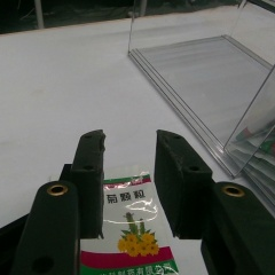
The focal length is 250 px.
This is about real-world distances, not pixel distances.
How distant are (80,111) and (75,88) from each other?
34 millimetres

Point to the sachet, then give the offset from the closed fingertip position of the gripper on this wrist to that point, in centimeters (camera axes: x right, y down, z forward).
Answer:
(130, 228), offset (0.0, 5.0, 4.4)

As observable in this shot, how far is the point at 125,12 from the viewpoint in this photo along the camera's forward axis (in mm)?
1959

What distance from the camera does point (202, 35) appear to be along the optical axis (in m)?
0.33

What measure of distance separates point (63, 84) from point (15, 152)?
0.304 ft

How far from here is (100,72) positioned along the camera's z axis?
0.868ft

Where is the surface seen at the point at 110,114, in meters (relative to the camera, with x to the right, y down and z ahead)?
(-0.025, -0.021, 0.225)

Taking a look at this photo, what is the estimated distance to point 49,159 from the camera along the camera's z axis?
0.18 meters

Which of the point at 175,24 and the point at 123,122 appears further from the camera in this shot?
the point at 175,24

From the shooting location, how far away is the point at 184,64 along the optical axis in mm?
291

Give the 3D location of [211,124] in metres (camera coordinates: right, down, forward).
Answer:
(0.063, -0.012, 0.227)

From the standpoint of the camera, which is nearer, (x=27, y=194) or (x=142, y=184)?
(x=27, y=194)

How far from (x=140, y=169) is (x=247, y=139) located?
0.244 feet

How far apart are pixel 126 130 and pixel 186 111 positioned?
0.196 feet

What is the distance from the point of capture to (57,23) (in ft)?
5.54

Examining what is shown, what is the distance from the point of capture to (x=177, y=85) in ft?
0.86

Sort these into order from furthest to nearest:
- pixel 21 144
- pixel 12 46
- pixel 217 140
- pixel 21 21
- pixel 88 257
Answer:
pixel 21 21
pixel 12 46
pixel 217 140
pixel 21 144
pixel 88 257

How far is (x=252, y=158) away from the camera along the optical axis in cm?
18.0
